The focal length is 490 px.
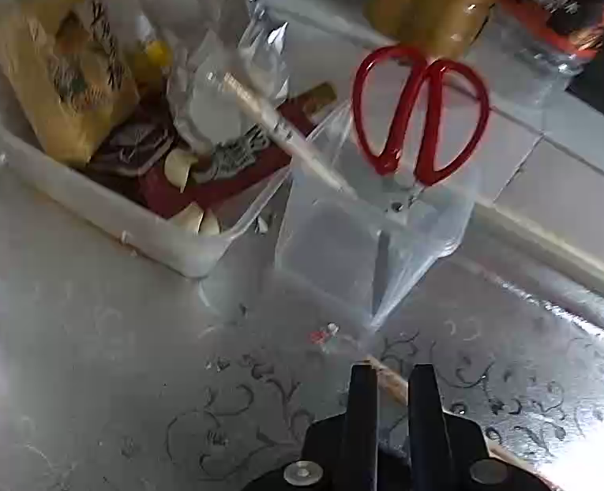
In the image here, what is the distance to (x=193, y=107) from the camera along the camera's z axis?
0.279 metres

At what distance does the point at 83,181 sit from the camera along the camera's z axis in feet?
0.804

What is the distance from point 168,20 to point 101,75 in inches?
2.32

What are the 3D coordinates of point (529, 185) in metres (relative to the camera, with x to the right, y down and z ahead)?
(0.159, -0.043, 0.313)

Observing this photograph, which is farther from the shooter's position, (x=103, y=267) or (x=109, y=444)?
(x=103, y=267)

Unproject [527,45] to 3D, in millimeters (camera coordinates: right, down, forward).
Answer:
(138, -129, 264)

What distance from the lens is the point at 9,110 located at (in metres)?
0.276

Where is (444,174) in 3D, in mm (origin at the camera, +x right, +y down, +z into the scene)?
(87, -44, 286)

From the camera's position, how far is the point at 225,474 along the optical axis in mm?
222

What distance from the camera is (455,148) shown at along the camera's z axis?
0.293 metres

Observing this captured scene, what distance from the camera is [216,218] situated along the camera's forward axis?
0.276 m

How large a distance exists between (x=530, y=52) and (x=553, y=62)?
0.017 meters

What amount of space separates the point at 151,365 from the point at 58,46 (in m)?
0.190

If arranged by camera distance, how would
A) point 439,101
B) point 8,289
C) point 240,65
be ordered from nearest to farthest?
point 240,65 → point 8,289 → point 439,101

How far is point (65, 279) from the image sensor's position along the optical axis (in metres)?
0.266

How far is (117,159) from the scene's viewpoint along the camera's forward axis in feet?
0.992

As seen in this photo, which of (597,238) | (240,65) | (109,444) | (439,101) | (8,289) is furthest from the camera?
(597,238)

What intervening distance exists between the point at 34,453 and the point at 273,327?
0.514 feet

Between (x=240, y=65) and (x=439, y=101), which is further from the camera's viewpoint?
(x=439, y=101)

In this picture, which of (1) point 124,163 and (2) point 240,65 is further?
(1) point 124,163

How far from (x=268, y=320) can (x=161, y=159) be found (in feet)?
0.403

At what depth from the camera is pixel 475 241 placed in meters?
0.345

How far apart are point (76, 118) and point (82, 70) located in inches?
1.19
